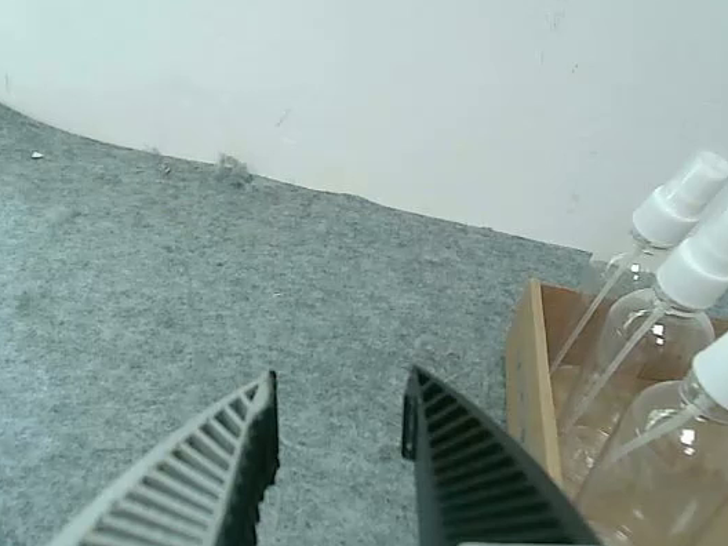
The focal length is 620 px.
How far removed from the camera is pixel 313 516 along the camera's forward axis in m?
0.329

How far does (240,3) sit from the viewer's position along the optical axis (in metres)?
0.530

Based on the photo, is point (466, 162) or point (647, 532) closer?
point (647, 532)

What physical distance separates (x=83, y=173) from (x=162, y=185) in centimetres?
6.6

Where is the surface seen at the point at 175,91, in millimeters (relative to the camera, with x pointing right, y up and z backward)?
(-178, 171, -587)

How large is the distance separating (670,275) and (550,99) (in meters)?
0.285

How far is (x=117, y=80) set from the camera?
1.947 ft

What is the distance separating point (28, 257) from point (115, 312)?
0.090 meters

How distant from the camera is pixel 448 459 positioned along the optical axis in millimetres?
99

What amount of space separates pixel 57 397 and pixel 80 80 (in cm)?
37.8

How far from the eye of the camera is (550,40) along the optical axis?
496 millimetres

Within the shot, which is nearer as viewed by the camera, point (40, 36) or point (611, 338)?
point (611, 338)

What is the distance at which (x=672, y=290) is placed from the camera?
27.9 cm

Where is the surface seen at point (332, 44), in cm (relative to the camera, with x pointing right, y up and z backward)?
(-2.7, 19.4, -53.5)

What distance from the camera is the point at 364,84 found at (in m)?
0.550

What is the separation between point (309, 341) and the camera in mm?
421

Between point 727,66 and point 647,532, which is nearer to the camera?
point 647,532
